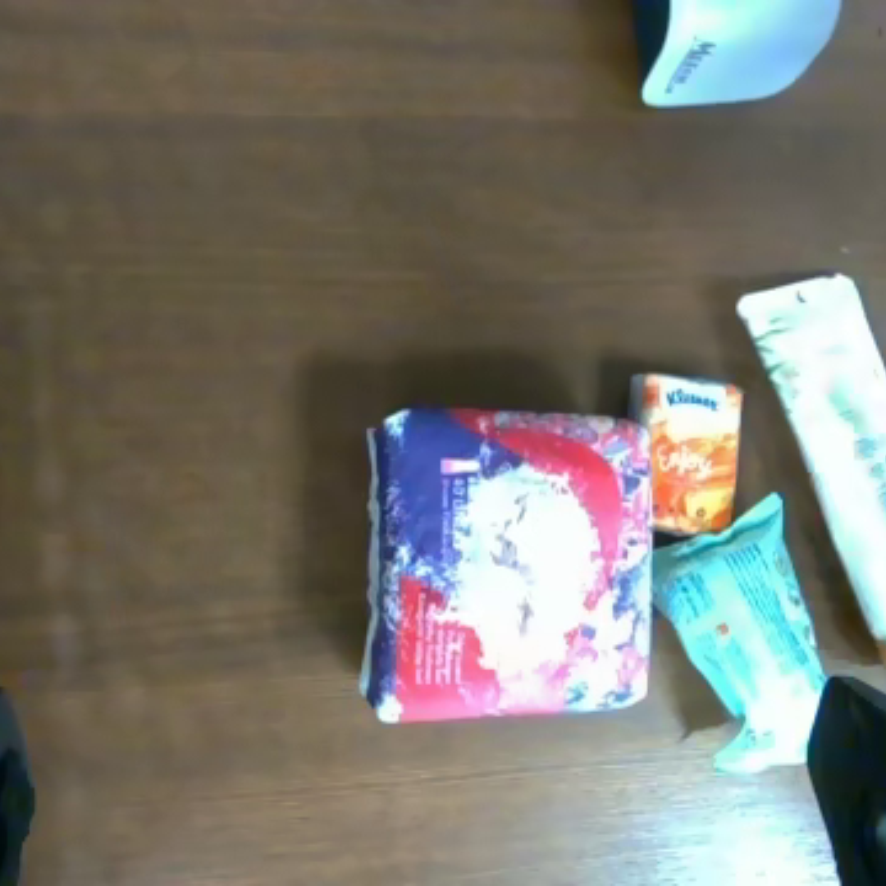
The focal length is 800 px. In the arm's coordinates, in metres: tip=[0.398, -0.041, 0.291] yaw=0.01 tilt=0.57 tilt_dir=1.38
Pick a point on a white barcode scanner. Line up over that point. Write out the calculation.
White barcode scanner: pixel (729, 50)
Spot straight below the gripper: (343, 577)
Error right in the image: about 0.184 m
Error up in the image: about 0.259 m
Image right, in the arm's axes = (cos(yaw), sin(yaw)) = (cos(0.01), sin(0.01)) = (1.000, 0.010)
Image up, in the arm's axes = (-sin(yaw), cos(yaw)) = (-0.010, 1.000)
Move = error right * image right + error up * image up = 0.184 * (1.000, 0.010) + 0.259 * (-0.010, 1.000) = (0.181, 0.261) m
Target = tip + move = (0.398, -0.041) + (0.181, 0.261) = (0.579, 0.220) m
Length of the move = sqrt(0.181^2 + 0.261^2) = 0.318 m
Lined up already (within 0.02 m)? 0.318 >= 0.02, so no
